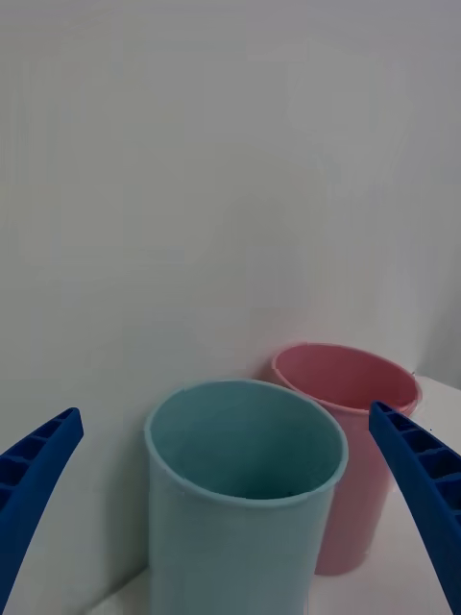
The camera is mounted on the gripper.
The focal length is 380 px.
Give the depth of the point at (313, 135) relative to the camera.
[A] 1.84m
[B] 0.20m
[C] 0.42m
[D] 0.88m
C

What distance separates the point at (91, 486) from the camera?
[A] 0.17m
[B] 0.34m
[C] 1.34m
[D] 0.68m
B

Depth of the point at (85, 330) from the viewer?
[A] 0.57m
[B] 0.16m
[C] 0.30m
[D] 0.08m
C

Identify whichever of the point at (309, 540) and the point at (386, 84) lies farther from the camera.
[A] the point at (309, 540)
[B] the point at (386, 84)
B

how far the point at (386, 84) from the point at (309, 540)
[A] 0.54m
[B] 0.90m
A

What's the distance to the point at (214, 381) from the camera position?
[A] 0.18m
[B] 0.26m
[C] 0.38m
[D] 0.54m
C

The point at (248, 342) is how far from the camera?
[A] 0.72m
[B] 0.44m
B

